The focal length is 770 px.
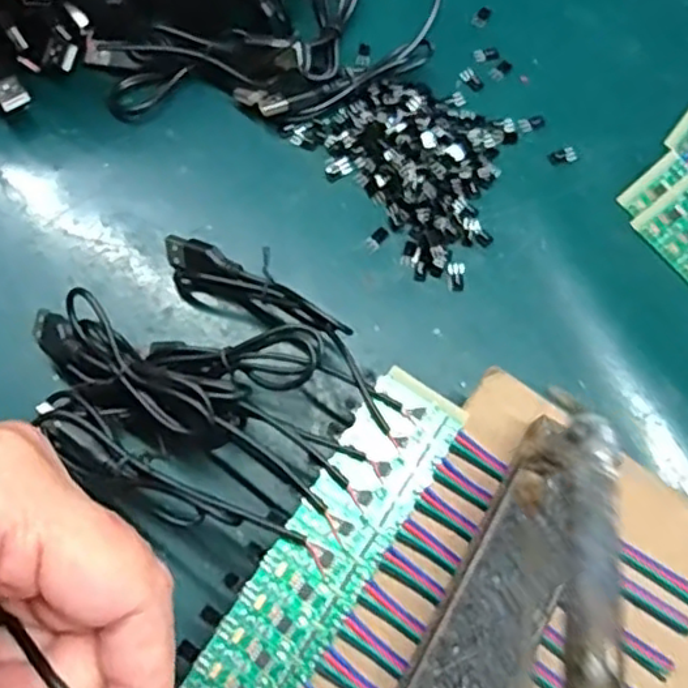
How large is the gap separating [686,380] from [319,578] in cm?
17.4

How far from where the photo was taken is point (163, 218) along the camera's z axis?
34.2 cm

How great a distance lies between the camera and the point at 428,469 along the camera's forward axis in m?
0.280

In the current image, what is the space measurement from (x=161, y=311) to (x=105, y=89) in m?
0.115

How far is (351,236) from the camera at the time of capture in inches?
13.51

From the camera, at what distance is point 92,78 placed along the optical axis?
35.4cm

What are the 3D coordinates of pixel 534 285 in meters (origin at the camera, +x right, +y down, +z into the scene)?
(0.084, -0.027, 0.343)

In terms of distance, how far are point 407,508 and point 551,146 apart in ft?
0.621

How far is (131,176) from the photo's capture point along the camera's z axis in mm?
346

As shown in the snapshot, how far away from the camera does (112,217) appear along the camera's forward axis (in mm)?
341

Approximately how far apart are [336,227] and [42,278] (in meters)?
0.129

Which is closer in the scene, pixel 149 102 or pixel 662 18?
pixel 149 102

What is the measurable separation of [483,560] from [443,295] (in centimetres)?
12.1

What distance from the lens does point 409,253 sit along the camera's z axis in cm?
34.1

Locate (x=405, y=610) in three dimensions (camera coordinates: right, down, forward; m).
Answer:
(0.020, 0.086, 0.266)

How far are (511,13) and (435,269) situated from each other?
0.492 ft

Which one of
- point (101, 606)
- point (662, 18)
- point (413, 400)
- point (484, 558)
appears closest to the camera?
point (101, 606)

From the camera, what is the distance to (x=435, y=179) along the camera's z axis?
0.347m

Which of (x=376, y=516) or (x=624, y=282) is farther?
(x=624, y=282)

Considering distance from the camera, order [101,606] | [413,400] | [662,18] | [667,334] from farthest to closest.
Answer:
[662,18], [667,334], [413,400], [101,606]

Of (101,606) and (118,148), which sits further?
(118,148)

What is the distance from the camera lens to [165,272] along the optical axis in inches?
13.11

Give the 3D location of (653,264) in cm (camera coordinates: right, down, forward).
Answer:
(13.7, -3.6, 34.6)
